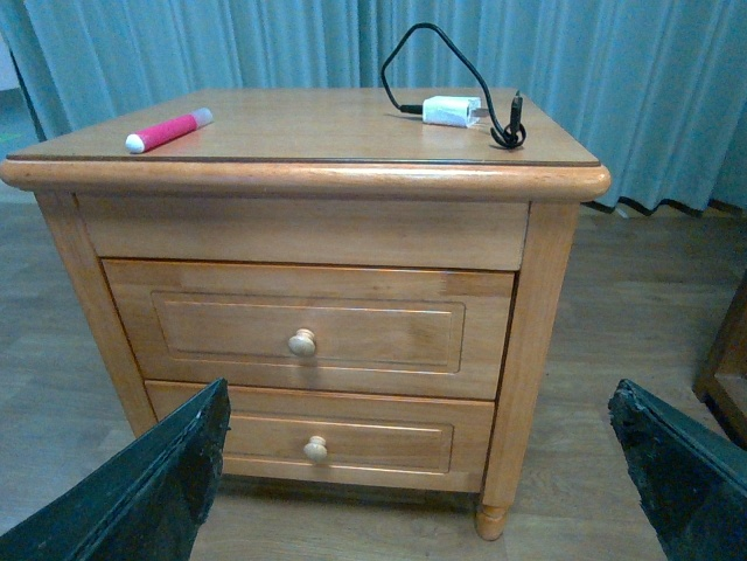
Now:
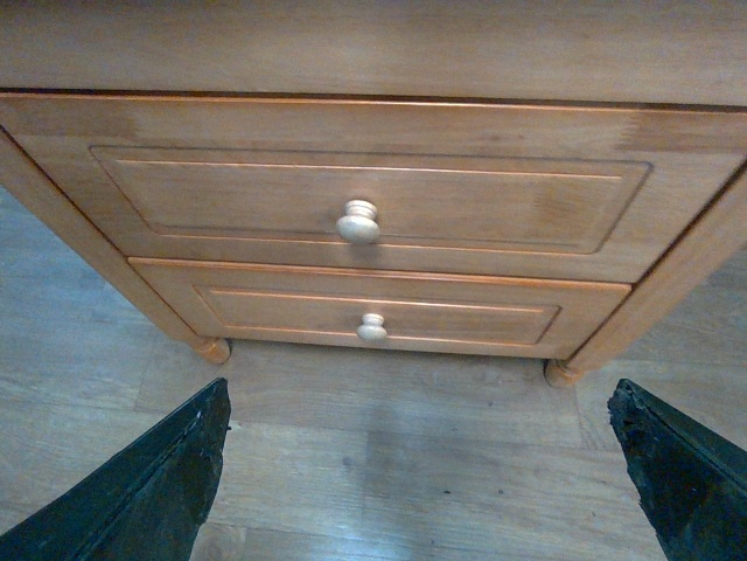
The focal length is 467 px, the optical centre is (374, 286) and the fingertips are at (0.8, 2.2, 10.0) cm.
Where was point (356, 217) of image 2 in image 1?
[301, 336]
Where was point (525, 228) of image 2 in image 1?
[408, 351]
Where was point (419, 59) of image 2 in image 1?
[330, 245]
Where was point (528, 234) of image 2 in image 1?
[411, 356]
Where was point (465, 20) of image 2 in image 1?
[349, 227]
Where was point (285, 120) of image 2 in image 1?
[264, 277]
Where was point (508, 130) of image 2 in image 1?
[381, 283]
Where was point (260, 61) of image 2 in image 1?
[253, 245]
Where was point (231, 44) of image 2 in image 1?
[238, 236]
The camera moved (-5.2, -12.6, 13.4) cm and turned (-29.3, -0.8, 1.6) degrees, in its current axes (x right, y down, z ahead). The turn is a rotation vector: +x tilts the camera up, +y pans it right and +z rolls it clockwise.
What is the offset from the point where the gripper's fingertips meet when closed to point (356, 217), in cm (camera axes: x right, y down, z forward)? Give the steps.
Same point in image 1: (301, 336)
Lens distortion: small
Without the rotation = (301, 336) rotated by (29.3, 0.8, -1.6) degrees = (300, 88)
Disparity in y = 88 − 217 = -129 px
Pixels from centre = 88 − 286 = -198 px
Depth = (focal length × move down − pixels from centre × move ahead) / disparity = (467 × (-12.6) − (-198) × 13.4) / (-129) = (-5884.2 − (-2653.2)) / (-129) = -3231 / (-129) = 25.0 cm
Right of the camera = (x − centre x) × depth / focal length = (356 − 374) × 25.0 / 467 = -1.0 cm
Down from the camera = (y − centre y) × depth / focal length = (217 − 286) × 25.0 / 467 = -3.7 cm
From the fingertips = (right, down, depth) − fingertips = (-1.0, -3.7, 25.0) − (0.8, 2.2, 10.0) = (-1.8, -5.9, 15.0) cm
Is that point where the fingertips would close? no
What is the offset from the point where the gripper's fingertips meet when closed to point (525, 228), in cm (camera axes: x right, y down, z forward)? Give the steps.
Same point in image 1: (408, 351)
Lens distortion: small
Without the rotation = (408, 351) rotated by (29.3, 0.8, -1.6) degrees = (415, 102)
Disparity in y = 102 − 228 = -126 px
Pixels from centre = 102 − 286 = -184 px
Depth = (focal length × move down − pixels from centre × move ahead) / disparity = (467 × (-12.6) − (-184) × 13.4) / (-126) = (-5884.2 − (-2465.6)) / (-126) = -3418.6 / (-126) = 27.1 cm
Right of the camera = (x − centre x) × depth / focal length = (525 − 374) × 27.1 / 467 = 8.8 cm
Down from the camera = (y − centre y) × depth / focal length = (228 − 286) × 27.1 / 467 = -3.4 cm
From the fingertips = (right, down, depth) − fingertips = (8.8, -3.4, 27.1) − (0.8, 2.2, 10.0) = (8.0, -5.6, 17.1) cm
Is that point where the fingertips would close? no
